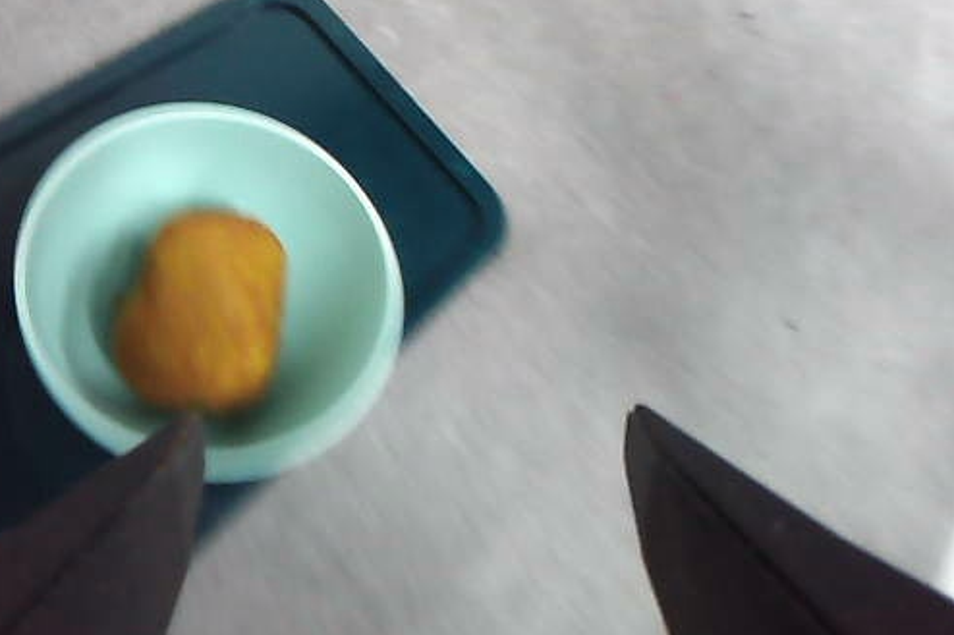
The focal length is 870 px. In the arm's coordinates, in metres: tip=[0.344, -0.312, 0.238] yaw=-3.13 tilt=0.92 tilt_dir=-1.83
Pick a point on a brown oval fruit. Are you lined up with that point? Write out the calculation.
Brown oval fruit: at (201, 311)
Where the gripper would land if it went straight down: (214, 606)
Offset right in the picture ≈ -0.021 m
Offset up in the picture ≈ 0.083 m
Picture right, in the arm's axes = (cos(yaw), sin(yaw)) = (cos(-3.13), sin(-3.13)) = (-1.000, -0.012)
Picture up, in the arm's axes = (-sin(yaw), cos(yaw)) = (0.012, -1.000)
Move = offset right × picture right + offset up × picture up = -0.021 × (-1.000, -0.012) + 0.083 × (0.012, -1.000) = (0.022, -0.083) m
New position = tip + move = (0.344, -0.312) + (0.022, -0.083) = (0.366, -0.395) m
Distance to move = √(0.022² + (-0.083)²) = 0.086 m
Lined up (within 0.02 m)? 0.086 ≥ 0.02, so no
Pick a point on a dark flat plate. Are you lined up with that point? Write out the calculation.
Dark flat plate: at (367, 130)
Where the gripper would land if it went straight down: (214, 606)
Offset right in the picture ≈ 0.043 m
Offset up in the picture ≈ 0.198 m
Picture right, in the arm's axes = (cos(yaw), sin(yaw)) = (cos(-3.13), sin(-3.13)) = (-1.000, -0.012)
Picture up, in the arm's axes = (-sin(yaw), cos(yaw)) = (0.012, -1.000)
Move = offset right × picture right + offset up × picture up = 0.043 × (-1.000, -0.012) + 0.198 × (0.012, -1.000) = (-0.041, -0.199) m
New position = tip + move = (0.344, -0.312) + (-0.041, -0.199) = (0.303, -0.511) m
Distance to move = √((-0.041)² + (-0.199)²) = 0.203 m
Lined up (within 0.02 m)? 0.203 ≥ 0.02, so no
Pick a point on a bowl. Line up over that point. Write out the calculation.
Bowl: at (97, 215)
Where the gripper would land if it went straight down: (214, 606)
Offset right in the picture ≈ -0.060 m
Offset up in the picture ≈ 0.120 m
Picture right, in the arm's axes = (cos(yaw), sin(yaw)) = (cos(-3.13), sin(-3.13)) = (-1.000, -0.012)
Picture up, in the arm's axes = (-sin(yaw), cos(yaw)) = (0.012, -1.000)
Move = offset right × picture right + offset up × picture up = -0.060 × (-1.000, -0.012) + 0.120 × (0.012, -1.000) = (0.061, -0.119) m
New position = tip + move = (0.344, -0.312) + (0.061, -0.119) = (0.405, -0.431) m
Distance to move = √(0.061² + (-0.119)²) = 0.134 m
Lined up already (within 0.02 m)? 0.134 ≥ 0.02, so no
